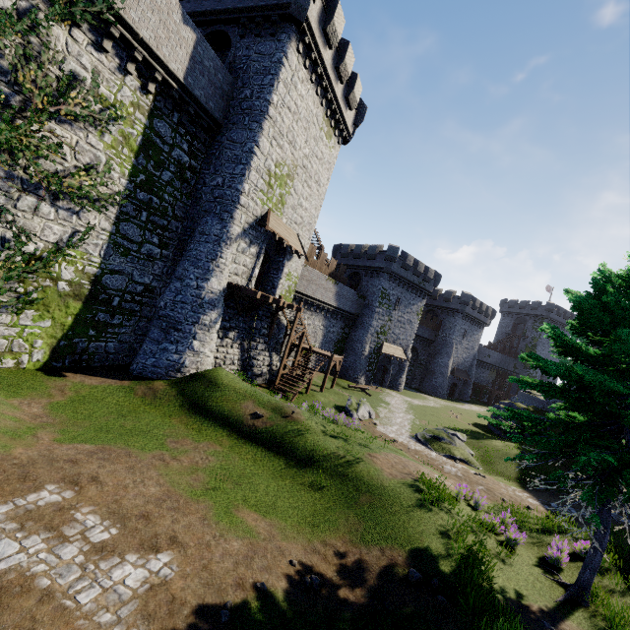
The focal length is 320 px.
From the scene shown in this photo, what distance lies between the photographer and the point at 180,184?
54.0 feet

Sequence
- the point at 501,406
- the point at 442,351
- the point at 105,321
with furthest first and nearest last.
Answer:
1. the point at 442,351
2. the point at 501,406
3. the point at 105,321

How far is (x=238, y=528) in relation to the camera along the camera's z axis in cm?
812

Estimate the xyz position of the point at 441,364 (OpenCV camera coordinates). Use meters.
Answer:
(20.23, 7.95, 50.38)

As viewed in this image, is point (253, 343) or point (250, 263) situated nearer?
point (250, 263)

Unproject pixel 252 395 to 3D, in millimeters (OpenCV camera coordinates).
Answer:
(-3161, 4057, 15930)

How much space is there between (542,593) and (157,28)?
76.8ft

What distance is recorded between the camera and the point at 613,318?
823cm

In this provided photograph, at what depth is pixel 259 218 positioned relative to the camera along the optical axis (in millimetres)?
18359

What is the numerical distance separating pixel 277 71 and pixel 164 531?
2006 cm

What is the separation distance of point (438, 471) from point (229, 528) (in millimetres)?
13041

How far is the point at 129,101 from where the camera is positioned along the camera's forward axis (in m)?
13.1

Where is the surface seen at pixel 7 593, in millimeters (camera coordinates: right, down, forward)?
(-4784, 4324, 4898)

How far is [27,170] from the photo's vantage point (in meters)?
10.8

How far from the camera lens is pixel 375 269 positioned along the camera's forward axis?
128 ft

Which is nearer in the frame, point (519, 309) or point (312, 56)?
point (312, 56)

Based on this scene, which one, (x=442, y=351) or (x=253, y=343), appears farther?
(x=442, y=351)

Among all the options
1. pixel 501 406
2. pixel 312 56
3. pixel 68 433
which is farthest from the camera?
pixel 501 406

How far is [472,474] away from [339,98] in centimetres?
2544

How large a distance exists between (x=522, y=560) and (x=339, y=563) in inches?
250

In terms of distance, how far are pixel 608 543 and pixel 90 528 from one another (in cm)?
1664

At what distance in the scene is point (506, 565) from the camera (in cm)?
930

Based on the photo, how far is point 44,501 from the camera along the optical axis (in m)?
6.77
